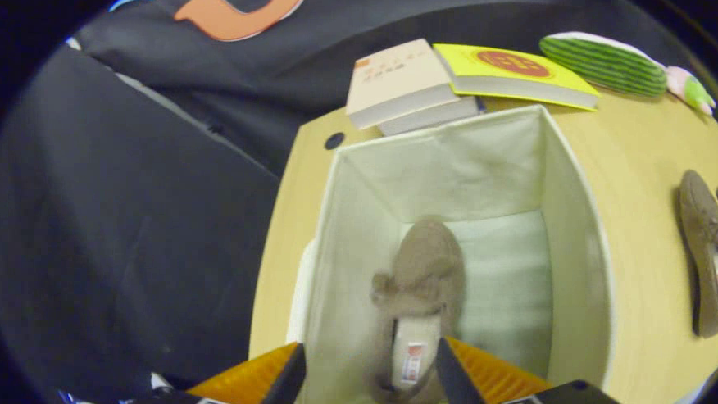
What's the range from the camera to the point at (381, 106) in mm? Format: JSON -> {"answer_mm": 379}
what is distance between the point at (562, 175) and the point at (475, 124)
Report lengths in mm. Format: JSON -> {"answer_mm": 83}
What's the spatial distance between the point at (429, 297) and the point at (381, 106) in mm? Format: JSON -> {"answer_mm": 309}
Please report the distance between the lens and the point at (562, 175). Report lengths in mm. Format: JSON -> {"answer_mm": 164}
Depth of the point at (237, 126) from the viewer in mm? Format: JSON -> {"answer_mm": 832}
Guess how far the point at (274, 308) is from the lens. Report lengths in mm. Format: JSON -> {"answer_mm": 404}
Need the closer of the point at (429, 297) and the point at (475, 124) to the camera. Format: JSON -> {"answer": "point at (475, 124)"}
